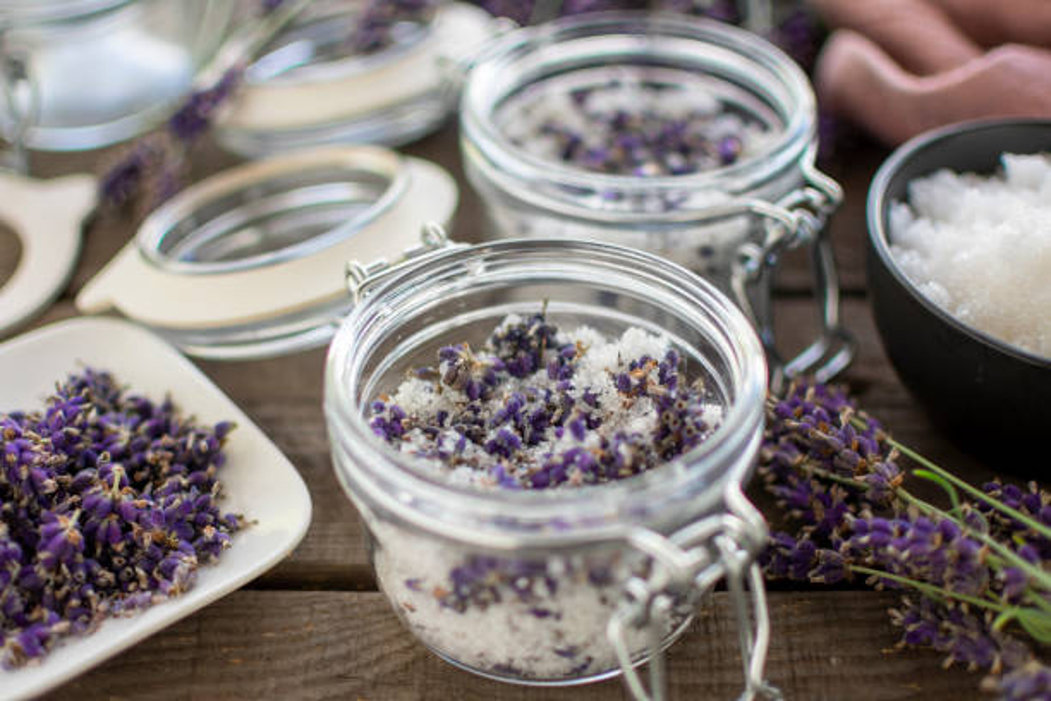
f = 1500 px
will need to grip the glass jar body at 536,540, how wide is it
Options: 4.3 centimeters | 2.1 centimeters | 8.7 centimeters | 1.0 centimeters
8.7 centimeters
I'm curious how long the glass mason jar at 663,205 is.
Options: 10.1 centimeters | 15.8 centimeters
10.1 centimeters
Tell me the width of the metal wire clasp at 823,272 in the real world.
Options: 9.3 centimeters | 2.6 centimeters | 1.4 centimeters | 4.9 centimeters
2.6 centimeters
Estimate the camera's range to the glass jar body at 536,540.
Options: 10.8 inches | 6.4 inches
10.8 inches
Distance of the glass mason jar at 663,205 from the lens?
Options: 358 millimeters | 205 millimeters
358 millimeters
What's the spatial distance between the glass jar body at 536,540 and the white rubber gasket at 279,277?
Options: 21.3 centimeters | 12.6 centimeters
12.6 centimeters
